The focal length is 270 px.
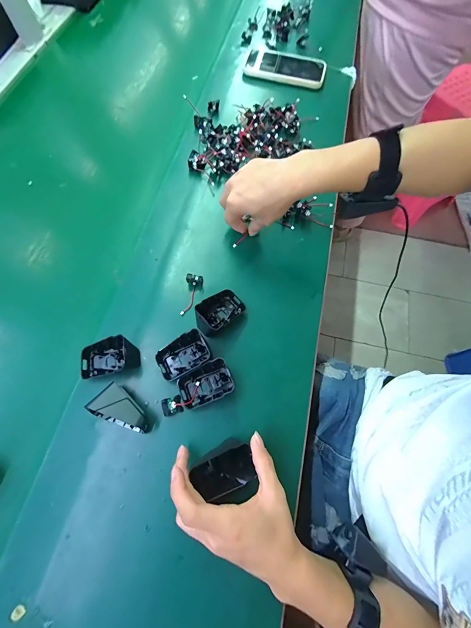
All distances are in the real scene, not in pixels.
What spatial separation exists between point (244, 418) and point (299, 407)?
0.076 m

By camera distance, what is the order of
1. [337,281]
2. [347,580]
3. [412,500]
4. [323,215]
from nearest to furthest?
[347,580] < [412,500] < [323,215] < [337,281]

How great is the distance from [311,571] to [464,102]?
1.484 m

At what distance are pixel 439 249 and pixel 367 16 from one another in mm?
973

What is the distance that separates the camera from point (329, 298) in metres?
1.201

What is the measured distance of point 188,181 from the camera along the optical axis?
495 mm

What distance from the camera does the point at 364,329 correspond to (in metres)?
1.148

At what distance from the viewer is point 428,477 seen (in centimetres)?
32.3

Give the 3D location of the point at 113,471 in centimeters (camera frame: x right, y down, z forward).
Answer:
(-14.3, 18.5, 31.8)

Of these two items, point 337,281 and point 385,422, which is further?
point 337,281

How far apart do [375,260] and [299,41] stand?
861 millimetres

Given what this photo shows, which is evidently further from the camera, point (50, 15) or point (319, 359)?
point (50, 15)

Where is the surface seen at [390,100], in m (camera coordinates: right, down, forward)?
(0.446, -0.615, 0.789)

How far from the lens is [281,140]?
501 millimetres

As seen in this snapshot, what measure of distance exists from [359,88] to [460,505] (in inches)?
41.09

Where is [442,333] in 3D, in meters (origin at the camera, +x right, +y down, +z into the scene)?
(0.878, 0.081, 1.153)

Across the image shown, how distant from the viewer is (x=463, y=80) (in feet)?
3.342

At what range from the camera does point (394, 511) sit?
33.7cm

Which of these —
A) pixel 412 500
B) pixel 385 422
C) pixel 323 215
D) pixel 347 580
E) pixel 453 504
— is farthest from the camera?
pixel 323 215

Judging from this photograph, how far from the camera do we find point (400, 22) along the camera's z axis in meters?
0.650

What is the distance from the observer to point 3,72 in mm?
594

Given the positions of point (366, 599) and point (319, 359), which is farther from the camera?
point (319, 359)

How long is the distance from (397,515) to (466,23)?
99.2 cm
